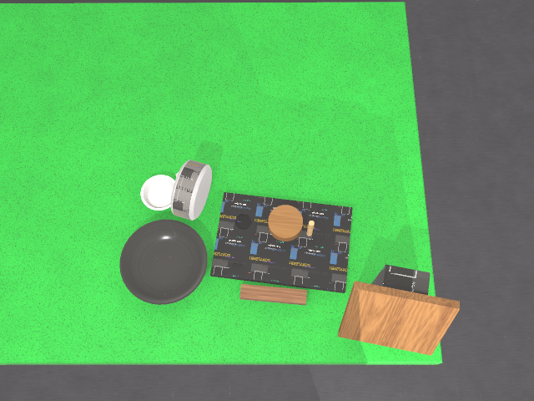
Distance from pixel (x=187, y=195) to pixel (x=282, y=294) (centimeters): 19 cm
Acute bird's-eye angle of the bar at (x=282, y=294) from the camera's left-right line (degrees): 5 deg
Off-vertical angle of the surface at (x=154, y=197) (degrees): 90 deg
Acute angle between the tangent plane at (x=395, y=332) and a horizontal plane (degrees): 69 deg
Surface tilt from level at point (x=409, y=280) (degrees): 0 deg
